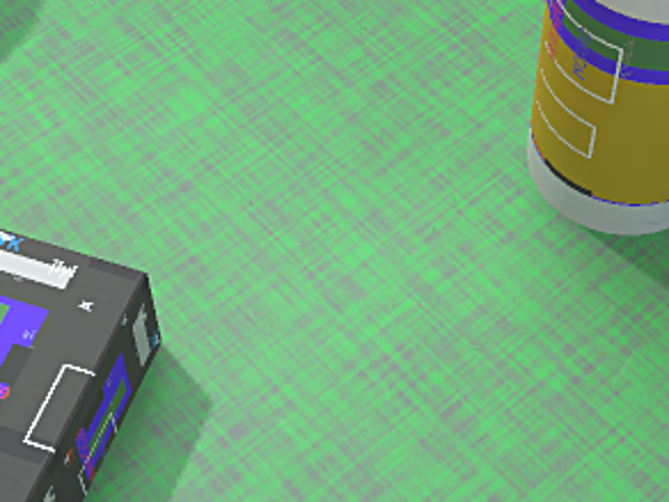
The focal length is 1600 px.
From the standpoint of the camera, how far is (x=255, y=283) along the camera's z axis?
1.543ft

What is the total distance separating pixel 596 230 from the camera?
478 mm

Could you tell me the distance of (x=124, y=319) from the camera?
0.423 metres

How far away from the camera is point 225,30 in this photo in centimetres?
52.6

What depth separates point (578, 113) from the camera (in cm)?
44.2
